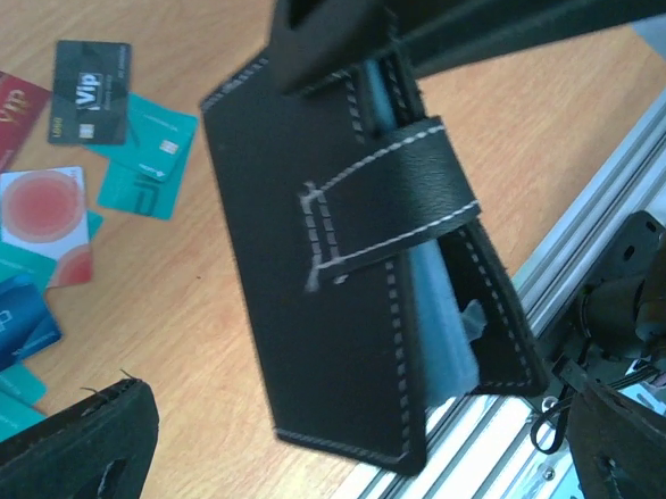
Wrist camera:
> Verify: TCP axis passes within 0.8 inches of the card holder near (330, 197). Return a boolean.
false
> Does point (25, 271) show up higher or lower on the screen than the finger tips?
higher
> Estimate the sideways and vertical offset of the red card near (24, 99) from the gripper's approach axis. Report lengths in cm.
25.2 centimeters left / 3.0 centimeters up
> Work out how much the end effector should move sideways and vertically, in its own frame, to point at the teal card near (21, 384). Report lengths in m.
0.226 meters left / 0.134 meters down
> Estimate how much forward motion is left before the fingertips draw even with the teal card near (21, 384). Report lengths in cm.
14.8 centimeters
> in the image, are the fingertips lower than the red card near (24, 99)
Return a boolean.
true
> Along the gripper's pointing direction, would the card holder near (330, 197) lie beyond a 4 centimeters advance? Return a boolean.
false
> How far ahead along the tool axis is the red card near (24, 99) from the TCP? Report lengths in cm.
26.5 centimeters
